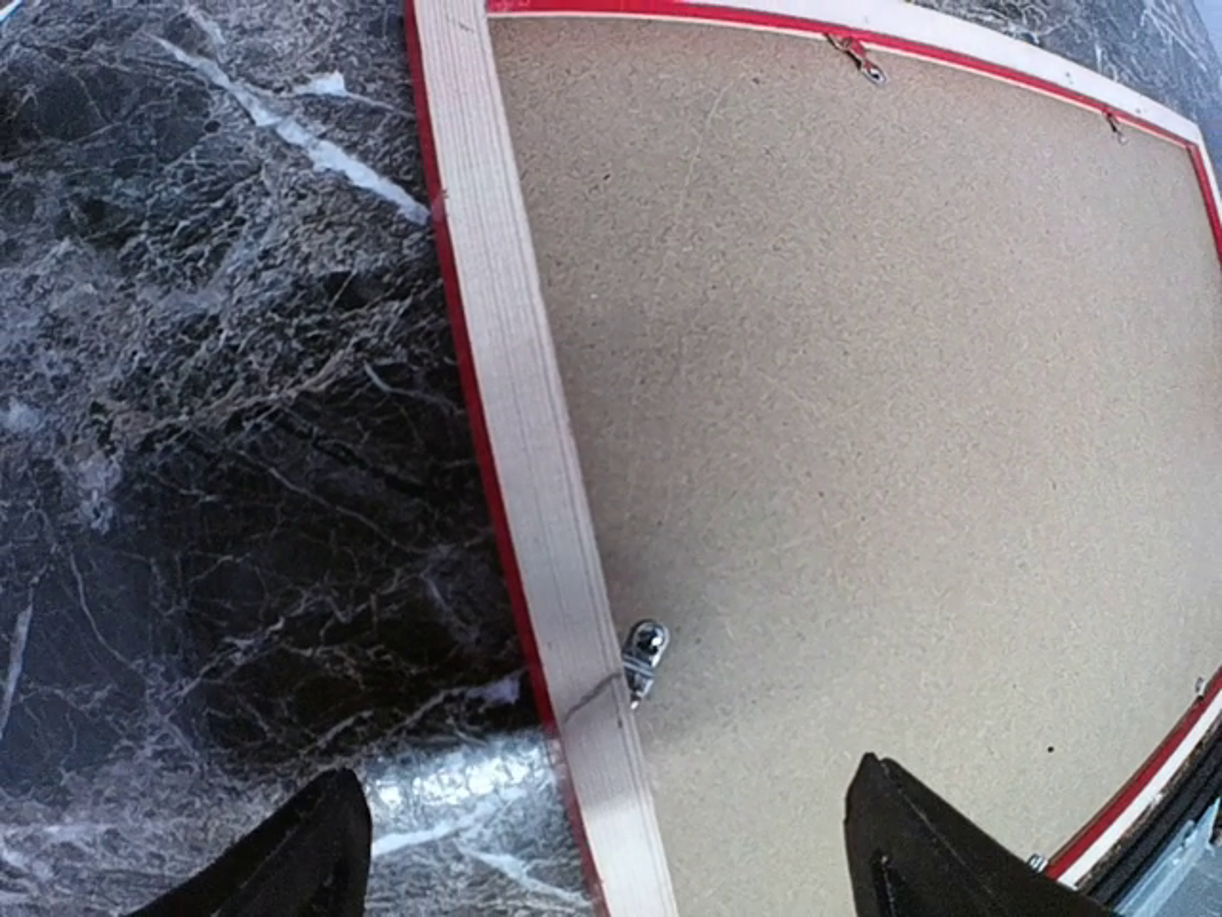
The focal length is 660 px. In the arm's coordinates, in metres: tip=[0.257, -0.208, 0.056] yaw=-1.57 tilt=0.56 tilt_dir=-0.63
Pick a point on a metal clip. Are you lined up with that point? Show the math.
Metal clip: at (842, 42)
Going straight down, the gripper lands at: (555, 739)
Error right in the image ≈ 0.087 m
Error up in the image ≈ 0.175 m
Image right, in the arm's axes = (cos(yaw), sin(yaw)) = (cos(-1.57), sin(-1.57)) = (0.001, -1.000)
Image up, in the arm's axes = (-sin(yaw), cos(yaw)) = (1.000, 0.001)
Move = error right · image right + error up · image up = 0.087 · (0.001, -1.000) + 0.175 · (1.000, 0.001) = (0.175, -0.087) m
Target = tip + move = (0.257, -0.208) + (0.175, -0.087) = (0.432, -0.295) m
Distance to move = √(0.175² + (-0.087)²) = 0.195 m
Lined up (within 0.02 m)? 0.195 ≥ 0.02, so no
